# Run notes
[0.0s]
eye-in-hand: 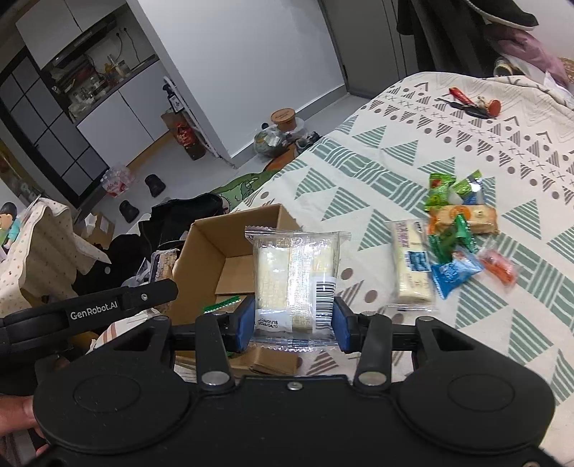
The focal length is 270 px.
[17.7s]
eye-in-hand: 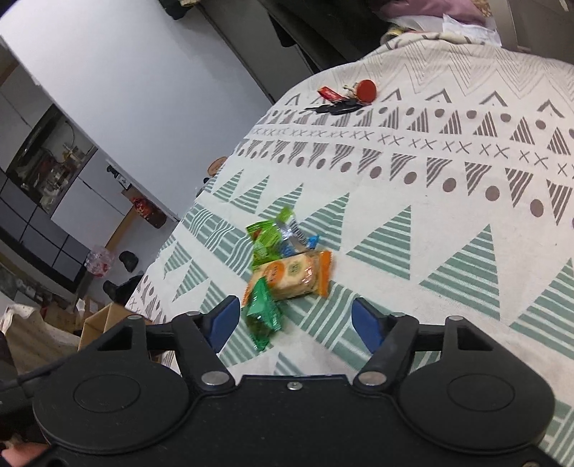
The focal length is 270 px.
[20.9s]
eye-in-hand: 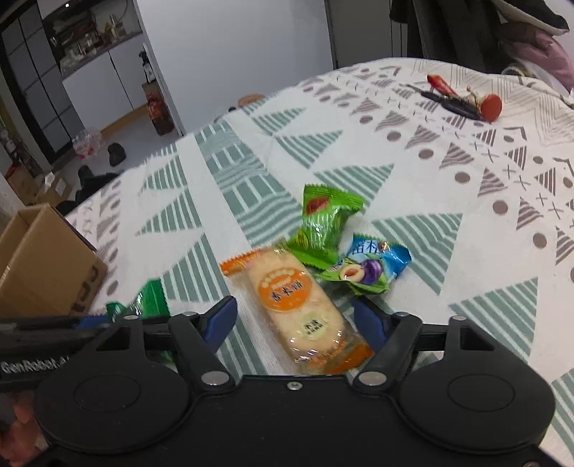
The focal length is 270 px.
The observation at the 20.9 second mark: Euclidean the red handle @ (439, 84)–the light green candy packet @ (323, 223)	0.34 m
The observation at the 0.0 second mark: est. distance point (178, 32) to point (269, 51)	0.51 m
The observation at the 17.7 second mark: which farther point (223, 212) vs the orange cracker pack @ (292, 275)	Point (223, 212)
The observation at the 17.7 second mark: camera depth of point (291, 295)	0.26 m
